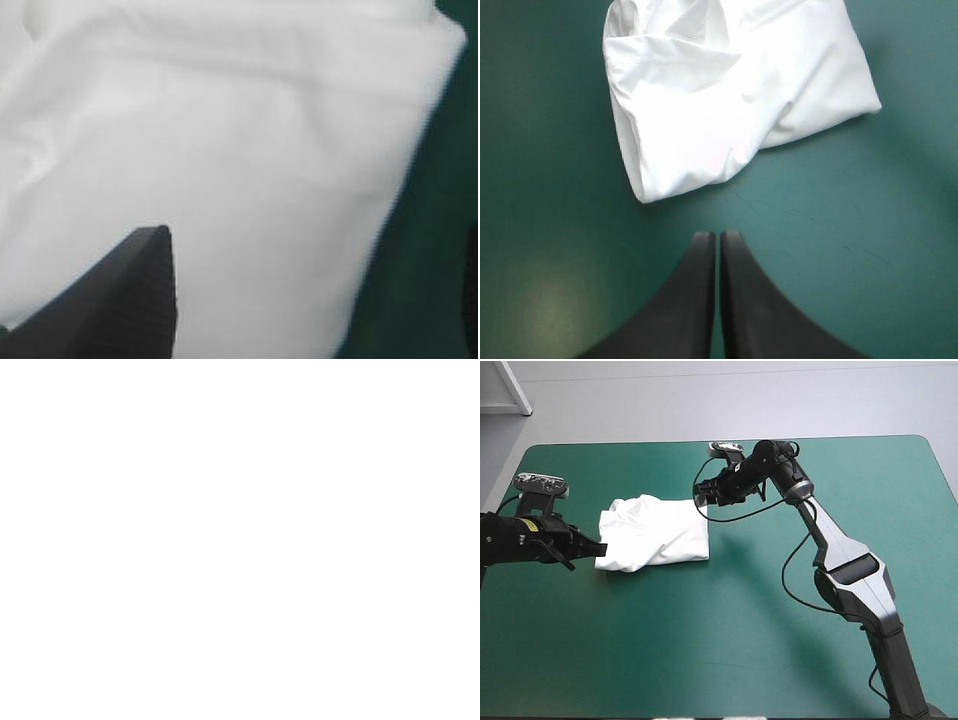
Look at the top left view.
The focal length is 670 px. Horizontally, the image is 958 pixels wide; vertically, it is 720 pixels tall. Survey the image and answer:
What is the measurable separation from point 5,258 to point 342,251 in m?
0.135

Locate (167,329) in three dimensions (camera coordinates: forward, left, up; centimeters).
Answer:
(12.3, 1.2, -2.6)

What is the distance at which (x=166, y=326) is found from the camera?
0.400ft

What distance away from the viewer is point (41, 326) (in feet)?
0.300

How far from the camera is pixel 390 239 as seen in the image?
0.214 meters

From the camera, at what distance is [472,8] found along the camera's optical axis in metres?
0.192

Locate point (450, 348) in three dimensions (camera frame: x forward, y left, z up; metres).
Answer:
(0.206, -0.064, -0.051)

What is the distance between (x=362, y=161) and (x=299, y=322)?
55 millimetres

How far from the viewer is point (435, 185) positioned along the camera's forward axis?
204 mm

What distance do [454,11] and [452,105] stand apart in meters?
0.029

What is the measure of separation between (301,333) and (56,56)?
0.148 meters

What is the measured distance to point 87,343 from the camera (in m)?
0.087

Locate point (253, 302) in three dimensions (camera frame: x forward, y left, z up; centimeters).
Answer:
(22.8, -0.5, -4.0)

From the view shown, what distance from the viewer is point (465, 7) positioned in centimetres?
19.4

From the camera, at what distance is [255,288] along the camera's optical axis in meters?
0.227

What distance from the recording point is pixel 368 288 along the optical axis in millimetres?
220

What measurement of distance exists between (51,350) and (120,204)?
174 mm
